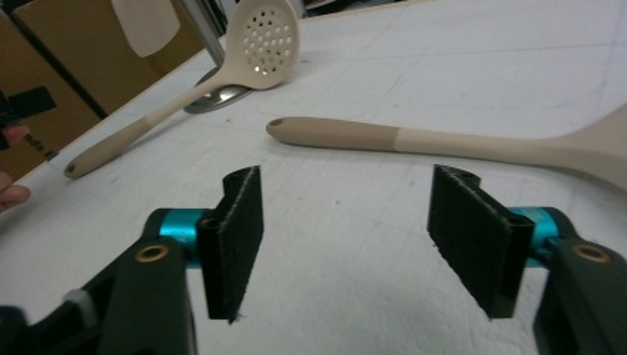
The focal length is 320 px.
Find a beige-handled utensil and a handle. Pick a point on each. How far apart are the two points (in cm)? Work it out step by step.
Beige-handled utensil: at (262, 28), depth ≈ 35.8 cm
Handle: at (105, 151), depth ≈ 37.0 cm
Gap in the image plane ≈ 22.9 cm
Depth gap = 37.0 - 35.8 = 1.2 cm
Straight-line distance = √(gap in the image plane² + depth gap²) = √(22.9² + 1.2²) = 22.9 cm
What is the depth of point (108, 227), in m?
0.27
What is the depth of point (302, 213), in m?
0.20
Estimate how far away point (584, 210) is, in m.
0.14
